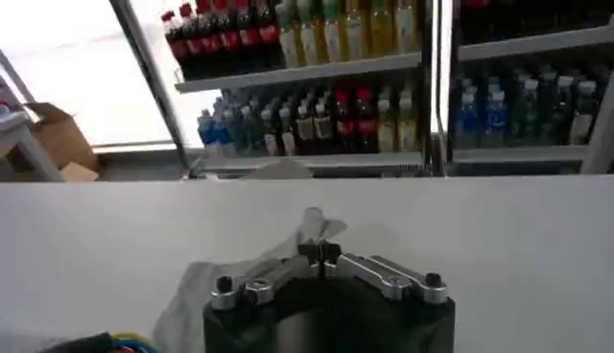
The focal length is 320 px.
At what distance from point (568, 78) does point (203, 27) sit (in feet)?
3.66

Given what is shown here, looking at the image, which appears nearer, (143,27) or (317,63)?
(317,63)

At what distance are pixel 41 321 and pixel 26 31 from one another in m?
2.67

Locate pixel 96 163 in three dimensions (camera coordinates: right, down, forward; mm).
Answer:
(-1671, -150, 2457)

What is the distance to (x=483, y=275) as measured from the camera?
0.22 m

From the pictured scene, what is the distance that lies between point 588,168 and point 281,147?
37.00 inches

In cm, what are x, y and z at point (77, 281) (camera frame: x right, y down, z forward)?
(-21.7, 9.2, 29.3)

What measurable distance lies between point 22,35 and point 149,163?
1.12 meters

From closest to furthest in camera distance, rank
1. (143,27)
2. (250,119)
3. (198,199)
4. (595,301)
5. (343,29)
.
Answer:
(595,301)
(198,199)
(343,29)
(250,119)
(143,27)

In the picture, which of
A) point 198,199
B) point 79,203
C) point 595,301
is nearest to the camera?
point 595,301

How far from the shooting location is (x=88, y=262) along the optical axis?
0.31m

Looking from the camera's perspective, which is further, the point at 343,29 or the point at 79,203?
the point at 343,29

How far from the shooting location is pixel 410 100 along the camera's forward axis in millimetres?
1020

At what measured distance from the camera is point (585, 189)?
26.4cm

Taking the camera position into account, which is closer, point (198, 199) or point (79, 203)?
point (198, 199)

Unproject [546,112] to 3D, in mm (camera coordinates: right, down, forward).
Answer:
(686, -204, 915)

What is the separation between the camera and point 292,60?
104.9cm

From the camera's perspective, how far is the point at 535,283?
0.20 meters

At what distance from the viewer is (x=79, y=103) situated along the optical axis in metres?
2.31

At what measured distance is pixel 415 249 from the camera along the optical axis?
0.25 meters

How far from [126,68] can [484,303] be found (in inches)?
93.92

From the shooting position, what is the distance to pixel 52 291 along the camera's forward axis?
28.8 cm

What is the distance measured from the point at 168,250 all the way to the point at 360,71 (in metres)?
0.84
